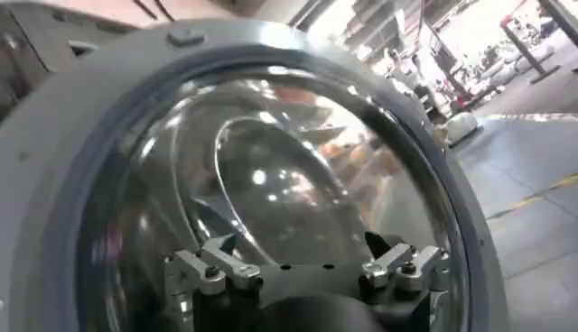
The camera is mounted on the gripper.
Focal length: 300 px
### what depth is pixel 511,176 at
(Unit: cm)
168.8 cm

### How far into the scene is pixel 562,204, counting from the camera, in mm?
1126 mm

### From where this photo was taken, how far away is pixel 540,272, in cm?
88.1 cm

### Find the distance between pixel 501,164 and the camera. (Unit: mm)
2000 mm

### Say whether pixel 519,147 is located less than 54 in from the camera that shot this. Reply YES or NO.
NO

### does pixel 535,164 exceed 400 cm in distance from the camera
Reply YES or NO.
NO

